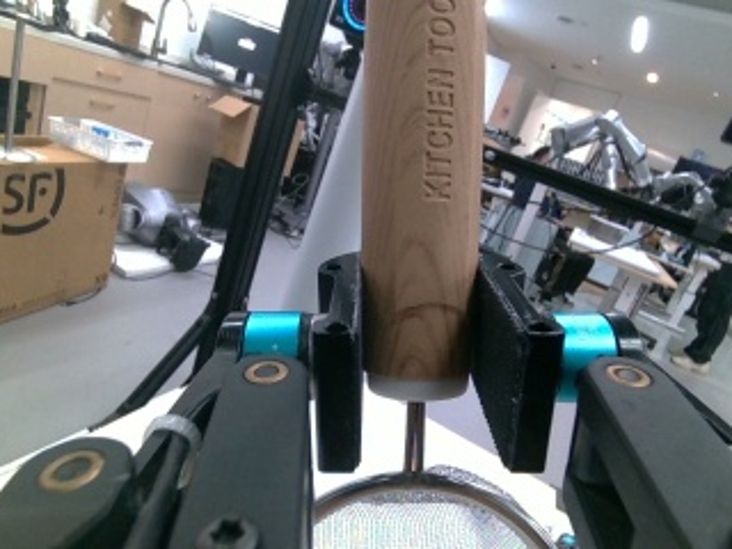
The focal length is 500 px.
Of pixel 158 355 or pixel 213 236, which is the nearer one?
pixel 158 355

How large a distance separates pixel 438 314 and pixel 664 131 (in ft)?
18.288

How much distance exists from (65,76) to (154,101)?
0.523 m

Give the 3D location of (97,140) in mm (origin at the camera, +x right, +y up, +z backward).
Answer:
(-956, 476, -1762)

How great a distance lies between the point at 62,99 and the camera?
2413mm

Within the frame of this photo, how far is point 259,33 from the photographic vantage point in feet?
10.846

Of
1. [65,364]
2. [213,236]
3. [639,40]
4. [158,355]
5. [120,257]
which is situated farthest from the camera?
[639,40]

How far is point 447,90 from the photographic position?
8.5cm

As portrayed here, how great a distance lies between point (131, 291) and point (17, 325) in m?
0.503

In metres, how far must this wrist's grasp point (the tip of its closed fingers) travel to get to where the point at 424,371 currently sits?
0.024

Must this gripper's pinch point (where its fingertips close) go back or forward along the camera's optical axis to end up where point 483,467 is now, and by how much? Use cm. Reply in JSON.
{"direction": "forward", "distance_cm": 51.7}

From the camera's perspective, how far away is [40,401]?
4.479ft

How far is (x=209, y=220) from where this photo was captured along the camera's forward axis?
298.6 centimetres

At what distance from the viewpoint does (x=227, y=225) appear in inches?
117.92

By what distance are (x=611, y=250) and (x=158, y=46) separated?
2.944 metres

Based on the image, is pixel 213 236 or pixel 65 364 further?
pixel 213 236

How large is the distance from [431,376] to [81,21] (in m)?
3.290

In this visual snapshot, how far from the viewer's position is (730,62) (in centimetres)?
440.6

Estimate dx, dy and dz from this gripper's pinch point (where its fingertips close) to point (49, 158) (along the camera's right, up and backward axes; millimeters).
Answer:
(-1013, 373, -1452)

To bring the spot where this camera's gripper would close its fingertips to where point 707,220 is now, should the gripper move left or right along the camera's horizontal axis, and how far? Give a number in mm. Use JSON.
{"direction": "right", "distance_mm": 618}

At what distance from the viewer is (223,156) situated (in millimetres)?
3118

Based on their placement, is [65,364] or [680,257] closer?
[65,364]

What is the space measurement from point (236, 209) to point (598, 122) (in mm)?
2173

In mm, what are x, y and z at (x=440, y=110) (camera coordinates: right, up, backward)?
(13, 28, -85)

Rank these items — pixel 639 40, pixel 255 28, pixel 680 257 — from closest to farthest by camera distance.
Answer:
pixel 255 28 → pixel 680 257 → pixel 639 40

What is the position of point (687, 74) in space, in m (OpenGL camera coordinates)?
(2.973, 1.853, -4.541)

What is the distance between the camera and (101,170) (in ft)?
5.747
